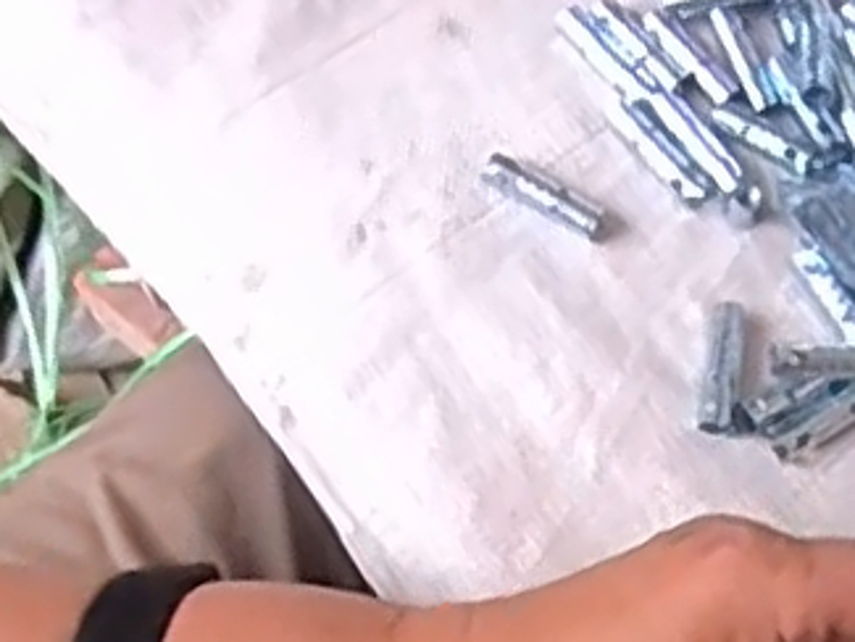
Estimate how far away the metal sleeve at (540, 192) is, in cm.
49.6
